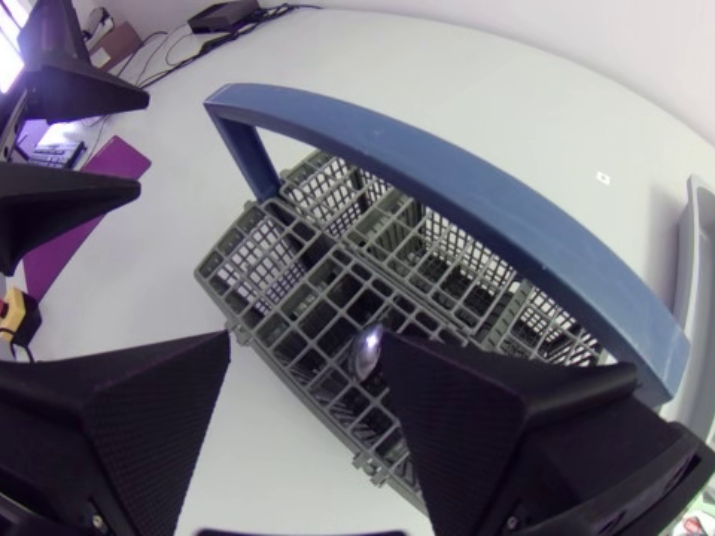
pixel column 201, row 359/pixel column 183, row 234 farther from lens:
pixel column 183, row 234
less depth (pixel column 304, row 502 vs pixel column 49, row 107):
pixel column 49, row 107
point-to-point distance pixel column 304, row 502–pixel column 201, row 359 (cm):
22
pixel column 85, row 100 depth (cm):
14
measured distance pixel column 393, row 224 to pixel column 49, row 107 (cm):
23
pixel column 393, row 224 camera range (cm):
19
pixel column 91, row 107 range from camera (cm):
15
